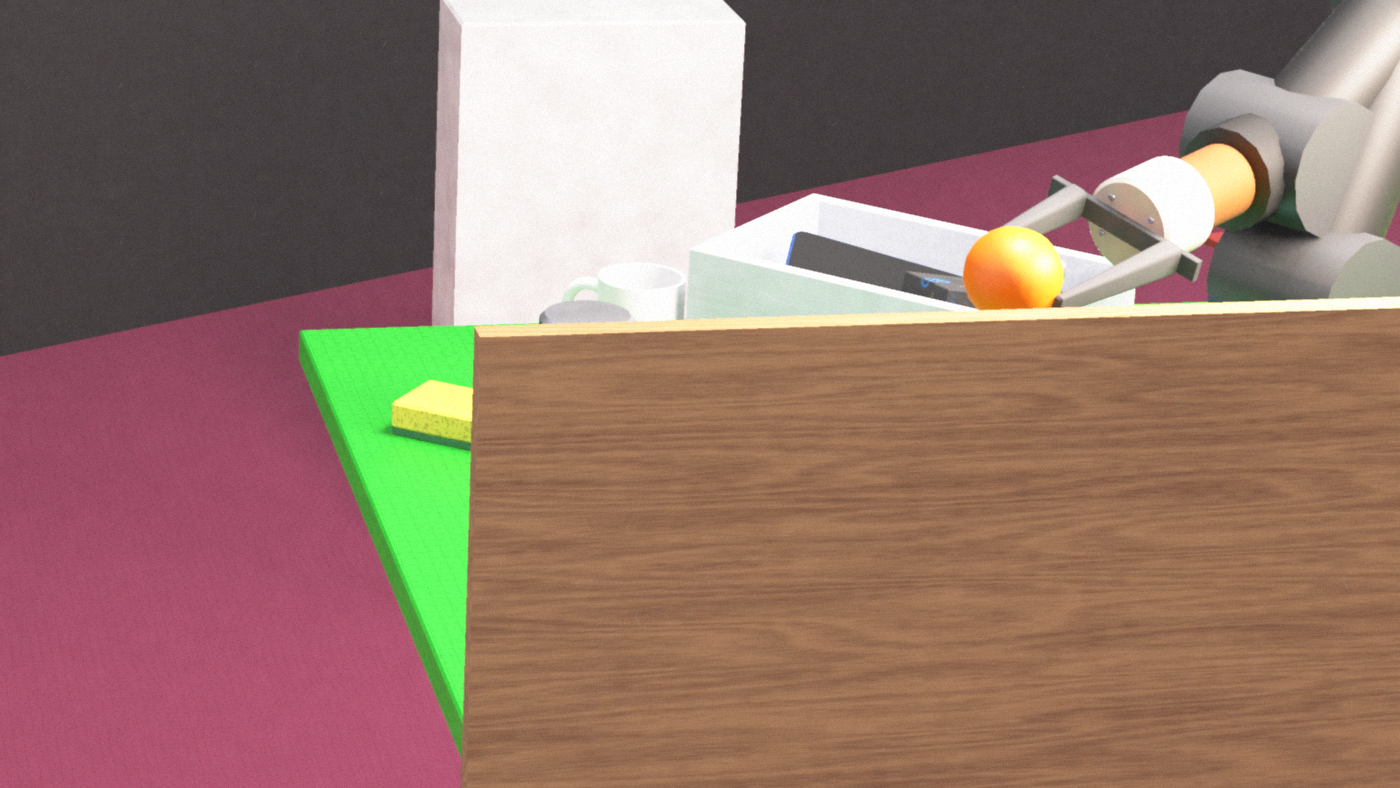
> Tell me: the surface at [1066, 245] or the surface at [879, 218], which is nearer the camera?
The surface at [879, 218].
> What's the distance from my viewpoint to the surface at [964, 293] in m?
2.81 m.
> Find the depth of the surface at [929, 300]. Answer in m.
2.77 m.
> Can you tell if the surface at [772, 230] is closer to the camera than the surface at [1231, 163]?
No.
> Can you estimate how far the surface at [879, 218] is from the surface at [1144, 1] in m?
4.37 m.
